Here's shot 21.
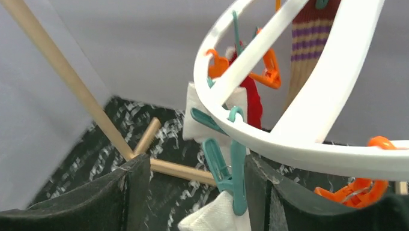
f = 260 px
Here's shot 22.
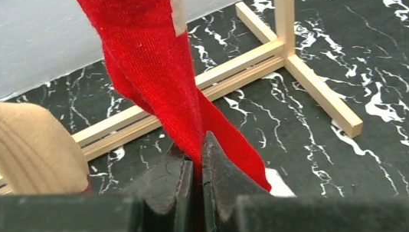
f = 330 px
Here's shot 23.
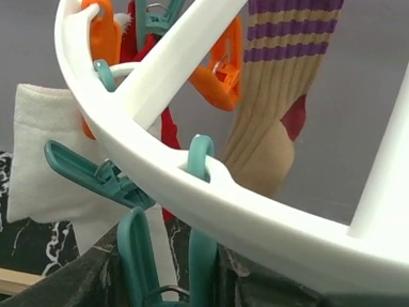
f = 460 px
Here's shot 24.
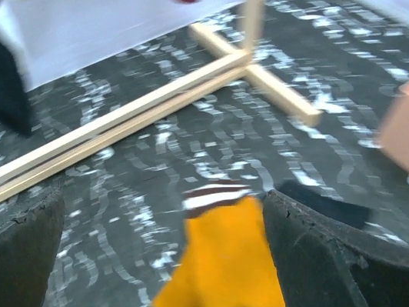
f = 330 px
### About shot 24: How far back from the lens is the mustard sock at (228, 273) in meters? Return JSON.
{"value_m": 0.290}

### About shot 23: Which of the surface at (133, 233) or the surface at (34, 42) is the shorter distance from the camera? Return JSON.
{"value": "surface at (133, 233)"}

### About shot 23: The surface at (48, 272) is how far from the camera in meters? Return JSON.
{"value_m": 0.535}

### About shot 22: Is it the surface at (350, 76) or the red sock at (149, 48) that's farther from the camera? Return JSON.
{"value": "surface at (350, 76)"}

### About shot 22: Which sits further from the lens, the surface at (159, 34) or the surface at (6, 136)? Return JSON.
{"value": "surface at (6, 136)"}

